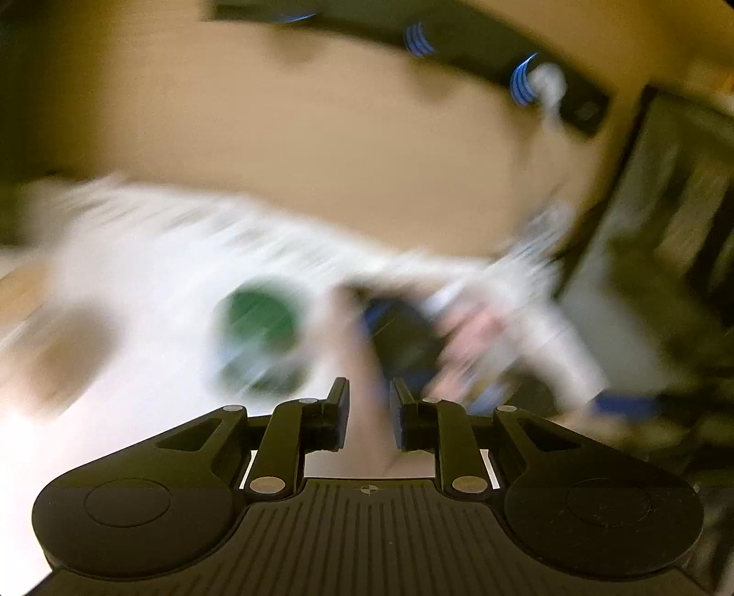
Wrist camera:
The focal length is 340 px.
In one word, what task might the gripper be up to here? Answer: Unclear
What's the distance to pixel x=329, y=245 from the camera position, in cm? Tell me briefly. Answer: That's 38.3 centimetres.
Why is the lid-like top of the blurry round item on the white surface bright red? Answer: It isn't red; the top of that blurry round item is green.
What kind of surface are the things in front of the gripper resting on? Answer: They're resting on a white surface, which looks blurry in the photo.
Say how far pixel x=355, y=216 is from pixel x=460, y=297. (Unit: cm) Tell me briefly. Answer: Around 15.8 centimetres.
What's the depth to the spot at x=569, y=339, in cm? Tell me briefly. Answer: Maybe 36.9 centimetres.
Which is further off, pixel x=330, y=423 or pixel x=564, y=45? Tell me briefly. Answer: Pixel x=564, y=45 is the farther one.
